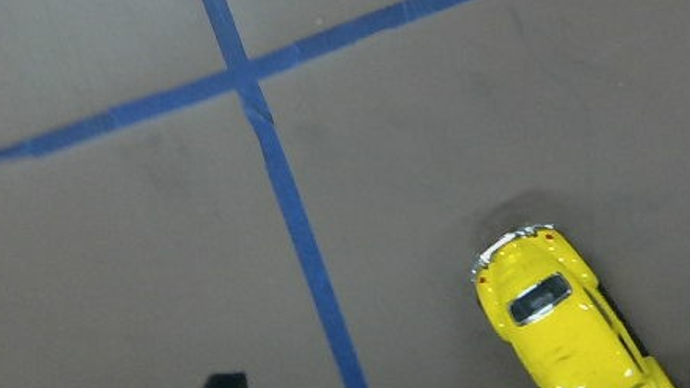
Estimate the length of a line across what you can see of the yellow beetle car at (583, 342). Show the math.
True size ≈ 4.3 cm
Opposite edges: (532, 377), (619, 319)
Apparent size = √((619 - 532)² + (377 - 319)²) = 105 px
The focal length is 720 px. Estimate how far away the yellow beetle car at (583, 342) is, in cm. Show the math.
Distance from the camera = focal length · true size / apparent size = 720 · 4.3 / 105 = 29.5 cm
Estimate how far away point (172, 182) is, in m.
0.33
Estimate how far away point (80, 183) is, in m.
0.33
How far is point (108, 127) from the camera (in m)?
0.33
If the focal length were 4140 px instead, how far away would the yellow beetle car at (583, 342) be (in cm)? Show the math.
Distance from the camera = focal length · true size / apparent size = 4140 · 4.3 / 105 = 169.5 cm
